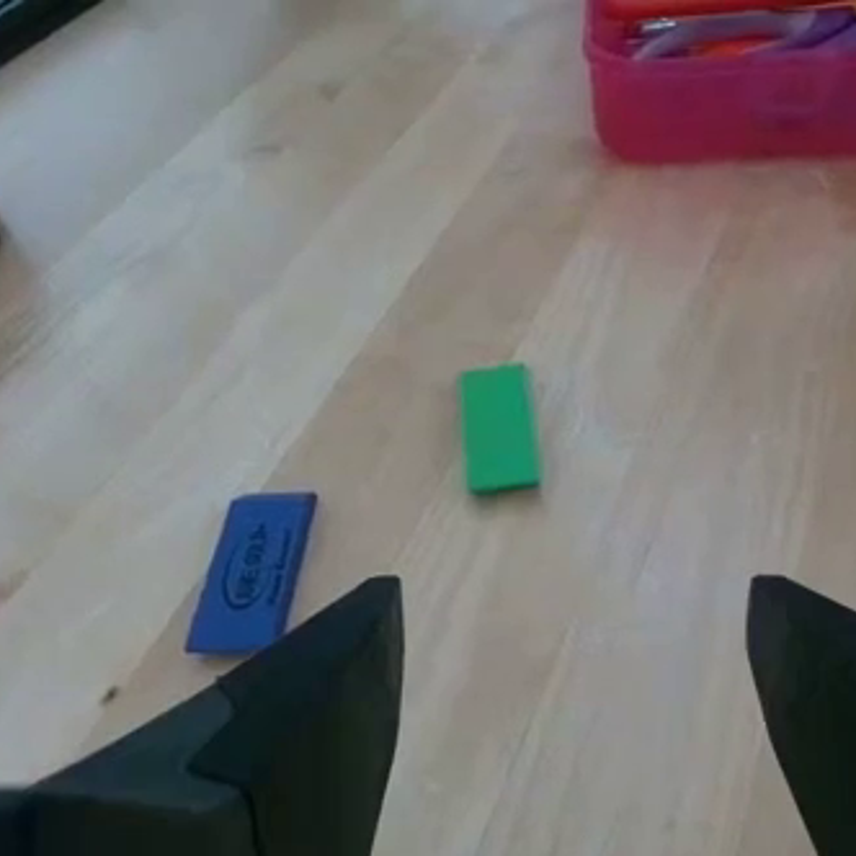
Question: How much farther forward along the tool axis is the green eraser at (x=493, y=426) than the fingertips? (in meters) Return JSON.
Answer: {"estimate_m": 0.120}

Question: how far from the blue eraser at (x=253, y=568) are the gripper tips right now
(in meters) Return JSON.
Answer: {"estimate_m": 0.118}

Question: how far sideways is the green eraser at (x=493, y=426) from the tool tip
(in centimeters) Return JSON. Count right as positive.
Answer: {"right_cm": -1.3}

